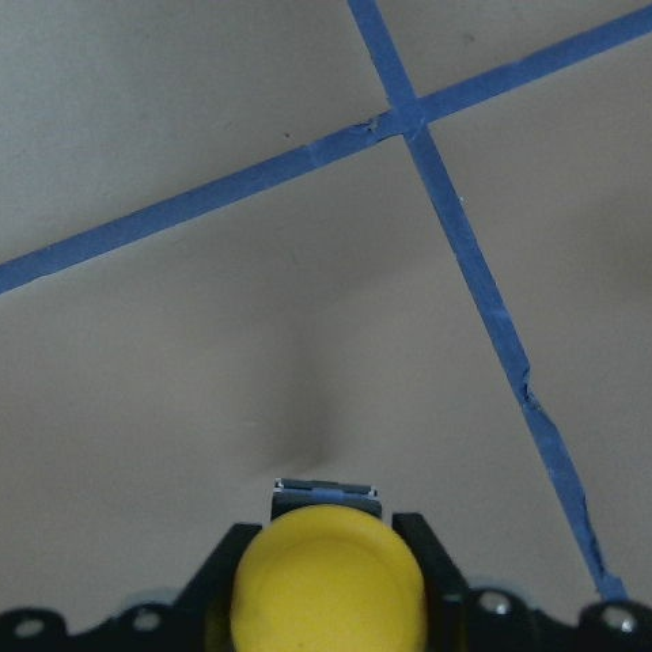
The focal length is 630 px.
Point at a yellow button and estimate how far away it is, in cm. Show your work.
Position in the image: (329, 580)
Edges: (235, 578), (421, 578)
Size in pixels = 421 − 235 = 186 px
Actual size ≈ 3.9 cm
Depth = focal length × actual size / size in pixels = 630 × 3.9 / 186 = 13.2 cm
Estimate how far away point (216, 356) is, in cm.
23.3
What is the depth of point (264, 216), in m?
0.236
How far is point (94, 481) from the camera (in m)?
0.230
